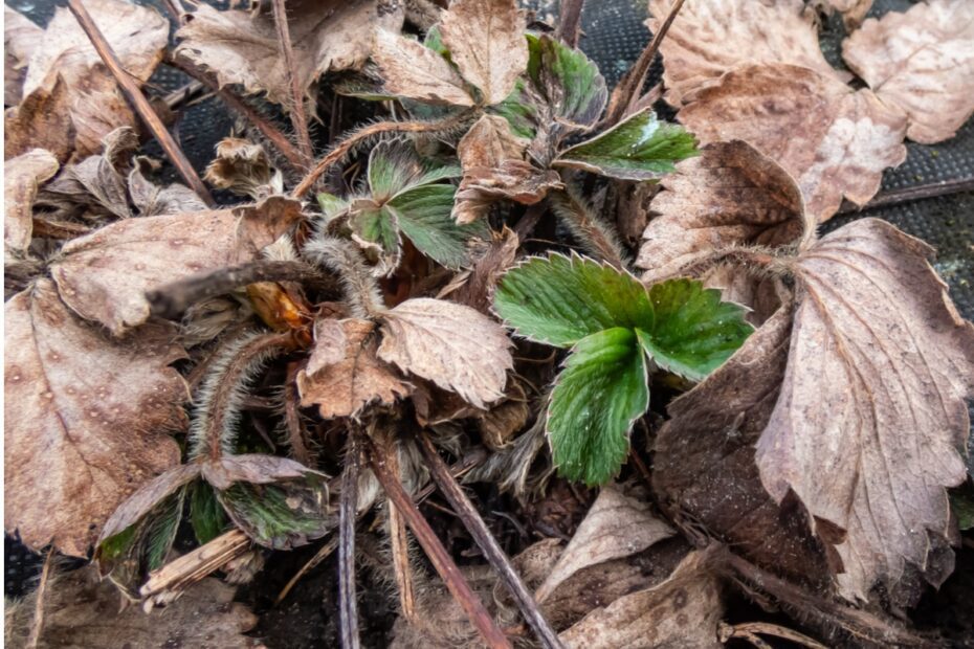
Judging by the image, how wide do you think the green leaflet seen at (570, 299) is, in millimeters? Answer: 23
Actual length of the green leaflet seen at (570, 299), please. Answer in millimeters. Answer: 40
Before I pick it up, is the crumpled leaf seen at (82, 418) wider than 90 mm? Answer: No
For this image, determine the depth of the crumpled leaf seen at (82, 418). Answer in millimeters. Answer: 281
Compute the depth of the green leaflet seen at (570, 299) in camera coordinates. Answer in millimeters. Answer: 296
